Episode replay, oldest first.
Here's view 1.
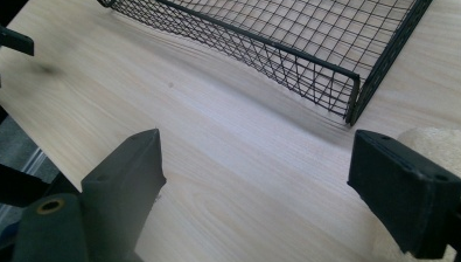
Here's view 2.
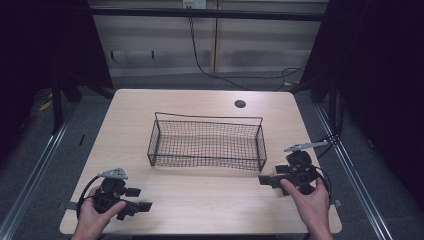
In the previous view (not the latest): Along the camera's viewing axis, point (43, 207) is 6.1 cm out.
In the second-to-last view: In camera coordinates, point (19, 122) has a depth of 35.0 cm.
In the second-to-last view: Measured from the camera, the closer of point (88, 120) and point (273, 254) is point (273, 254).
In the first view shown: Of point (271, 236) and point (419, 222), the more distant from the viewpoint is point (271, 236).
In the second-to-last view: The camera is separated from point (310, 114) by 22.1 cm.
